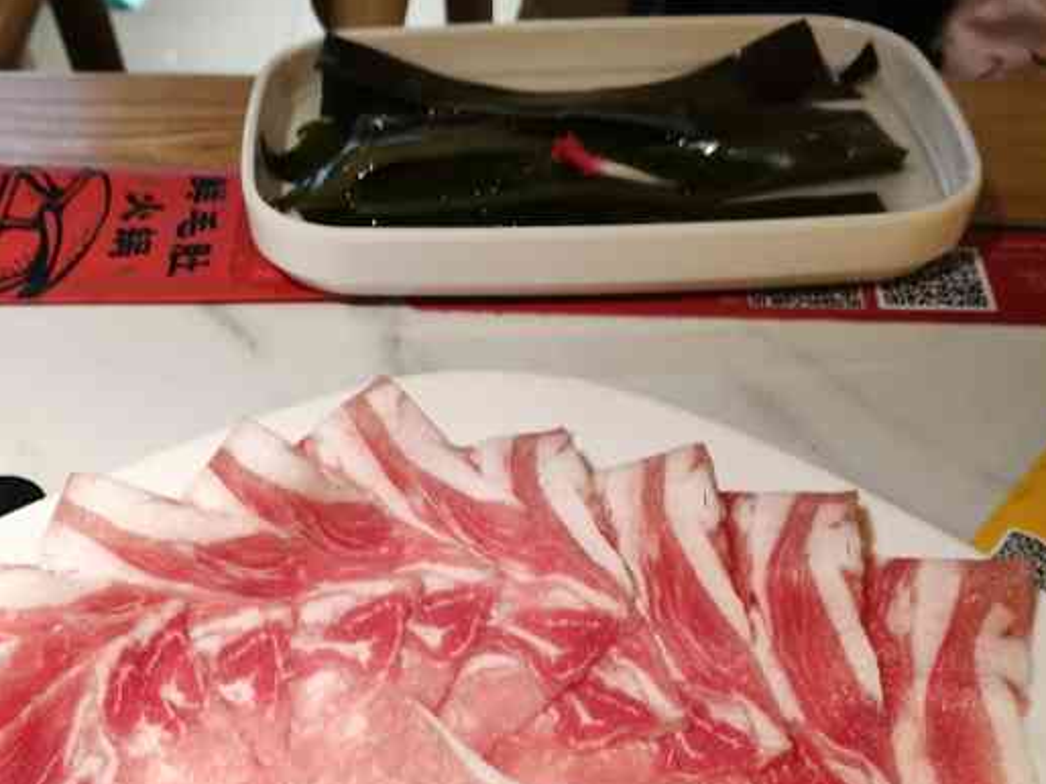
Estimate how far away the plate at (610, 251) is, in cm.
47.8
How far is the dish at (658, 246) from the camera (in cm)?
47.8
